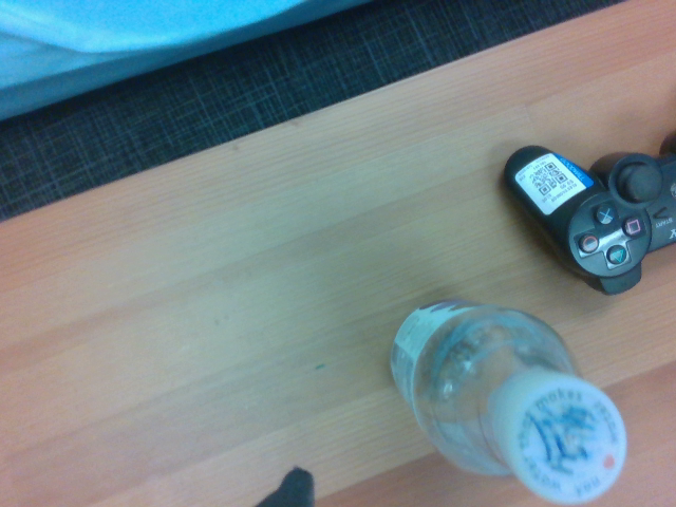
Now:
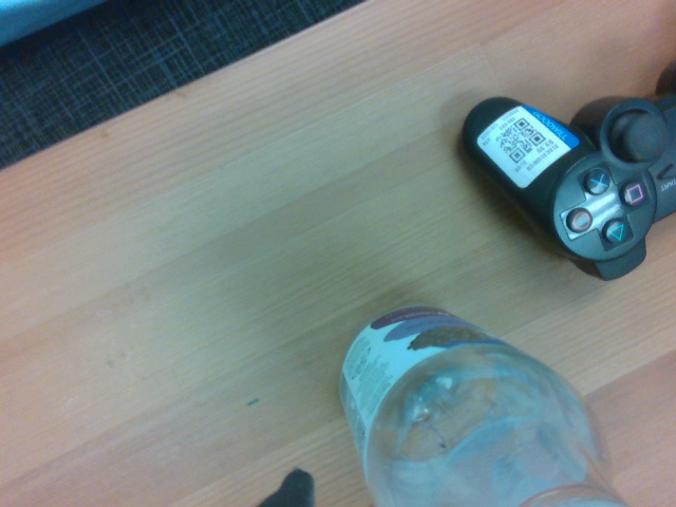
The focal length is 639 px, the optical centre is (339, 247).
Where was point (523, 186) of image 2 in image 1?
[547, 213]
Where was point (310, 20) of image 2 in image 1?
[383, 80]
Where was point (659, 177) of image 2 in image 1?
[654, 216]
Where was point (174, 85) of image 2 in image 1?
[263, 124]
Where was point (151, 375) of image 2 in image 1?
[246, 334]
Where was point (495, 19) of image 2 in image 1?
[537, 87]
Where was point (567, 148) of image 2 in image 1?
[583, 187]
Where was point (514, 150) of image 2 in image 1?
[543, 185]
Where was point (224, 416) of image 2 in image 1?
[297, 373]
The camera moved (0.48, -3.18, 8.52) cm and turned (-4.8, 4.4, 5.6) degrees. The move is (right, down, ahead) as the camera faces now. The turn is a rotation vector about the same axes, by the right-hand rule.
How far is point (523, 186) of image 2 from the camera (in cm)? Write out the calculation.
Same point in image 1: (547, 213)
Lens distortion: small
With the camera's turn undone = (547, 213) rotated by (4.8, -4.4, -5.6) degrees = (489, 143)
Parallax in y = 143 - 186 = -43 px
Pixels from centre = 143 - 247 = -104 px
Depth = (focal length * move down - pixels from centre * move ahead) / parallax = (639 * (-3.18) - (-104) * 8.52) / (-43) = (-2032.02 - (-886.08)) / (-43) = -1145.94 / (-43) = 26.6 cm
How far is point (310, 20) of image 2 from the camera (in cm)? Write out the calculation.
Same point in image 1: (383, 80)
Lens distortion: small
With the camera's turn undone = (383, 80) rotated by (4.8, -4.4, -5.6) degrees = (315, 21)
Parallax in x = 315 - 310 = 5 px, too small to triangulate
Depth by eye: about 85.5 cm
